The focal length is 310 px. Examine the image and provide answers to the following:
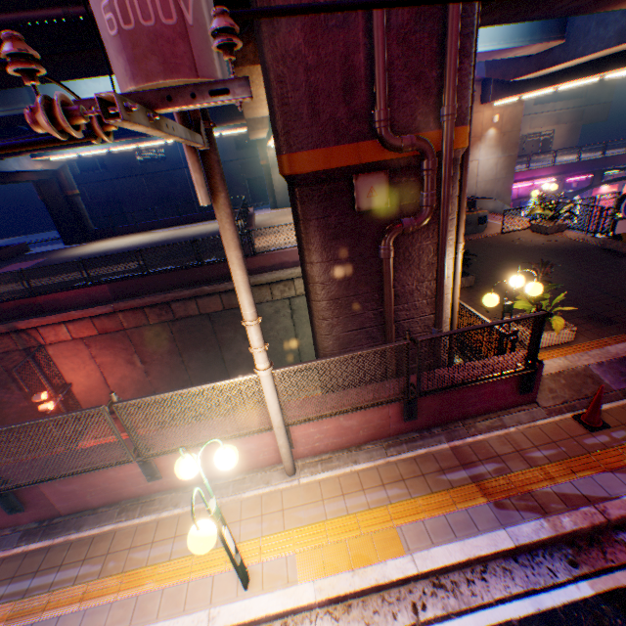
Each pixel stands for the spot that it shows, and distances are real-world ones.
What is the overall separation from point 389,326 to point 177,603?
17.6ft

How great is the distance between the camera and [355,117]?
4895 mm

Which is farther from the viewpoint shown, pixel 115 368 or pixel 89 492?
pixel 115 368

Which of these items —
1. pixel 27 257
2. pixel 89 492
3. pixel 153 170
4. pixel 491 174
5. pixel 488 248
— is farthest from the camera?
pixel 153 170

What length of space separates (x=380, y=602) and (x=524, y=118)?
198ft

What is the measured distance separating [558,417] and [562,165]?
32290 millimetres

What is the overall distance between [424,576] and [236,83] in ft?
18.6

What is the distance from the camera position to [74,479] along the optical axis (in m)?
5.22

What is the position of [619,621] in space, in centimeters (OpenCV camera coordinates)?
(354, 356, 361)

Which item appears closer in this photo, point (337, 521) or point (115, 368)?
point (337, 521)

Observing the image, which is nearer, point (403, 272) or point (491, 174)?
point (403, 272)

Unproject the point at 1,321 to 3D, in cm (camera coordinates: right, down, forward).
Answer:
(-1423, 38, 1430)

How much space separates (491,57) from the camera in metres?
14.3

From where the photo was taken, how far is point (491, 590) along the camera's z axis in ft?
13.1

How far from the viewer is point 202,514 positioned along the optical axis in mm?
5199

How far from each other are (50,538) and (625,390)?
10.8 metres

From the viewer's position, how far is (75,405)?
16.6m

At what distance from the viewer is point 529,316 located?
16.4ft

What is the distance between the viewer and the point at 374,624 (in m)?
3.87

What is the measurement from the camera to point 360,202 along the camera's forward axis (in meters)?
5.34

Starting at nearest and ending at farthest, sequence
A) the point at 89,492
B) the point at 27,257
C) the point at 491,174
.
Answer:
1. the point at 89,492
2. the point at 491,174
3. the point at 27,257

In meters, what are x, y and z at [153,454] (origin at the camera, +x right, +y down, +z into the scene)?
(-2.58, 2.28, 5.05)

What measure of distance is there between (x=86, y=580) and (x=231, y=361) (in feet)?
41.0
